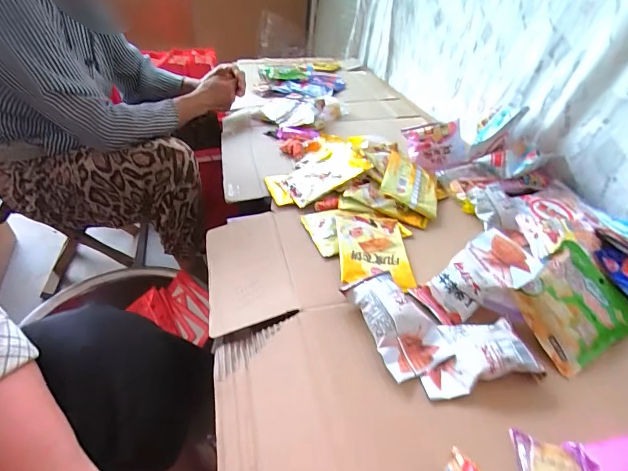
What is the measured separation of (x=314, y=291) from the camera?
0.460 meters

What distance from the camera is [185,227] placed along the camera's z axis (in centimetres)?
82.7

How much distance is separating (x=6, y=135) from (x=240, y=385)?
78.2 cm

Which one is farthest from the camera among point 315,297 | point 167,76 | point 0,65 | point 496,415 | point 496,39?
point 167,76

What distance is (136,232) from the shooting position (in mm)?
1298

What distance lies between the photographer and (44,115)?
2.347ft

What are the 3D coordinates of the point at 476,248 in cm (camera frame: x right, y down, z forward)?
(20.2, 1.7, 44.0)

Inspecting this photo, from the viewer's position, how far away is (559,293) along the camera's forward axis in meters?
0.415

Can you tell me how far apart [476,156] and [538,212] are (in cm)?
14.4

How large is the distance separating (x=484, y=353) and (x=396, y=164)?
39.0 centimetres

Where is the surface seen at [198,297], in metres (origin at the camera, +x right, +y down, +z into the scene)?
(-0.290, 0.157, 0.888)

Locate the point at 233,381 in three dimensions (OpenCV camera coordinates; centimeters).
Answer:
(-9.0, 16.3, 39.5)

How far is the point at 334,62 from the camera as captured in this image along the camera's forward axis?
140.5 cm

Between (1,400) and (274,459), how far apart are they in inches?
9.00

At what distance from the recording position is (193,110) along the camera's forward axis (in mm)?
913

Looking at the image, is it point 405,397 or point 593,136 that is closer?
point 405,397

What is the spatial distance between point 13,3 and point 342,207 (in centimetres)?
68.3

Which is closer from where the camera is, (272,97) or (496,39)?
(496,39)

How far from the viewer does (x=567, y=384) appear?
375mm

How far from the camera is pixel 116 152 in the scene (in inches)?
29.54

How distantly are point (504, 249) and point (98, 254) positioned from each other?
1168 millimetres

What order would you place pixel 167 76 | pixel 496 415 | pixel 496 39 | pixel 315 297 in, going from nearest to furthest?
1. pixel 496 415
2. pixel 315 297
3. pixel 496 39
4. pixel 167 76

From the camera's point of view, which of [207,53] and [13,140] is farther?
[207,53]
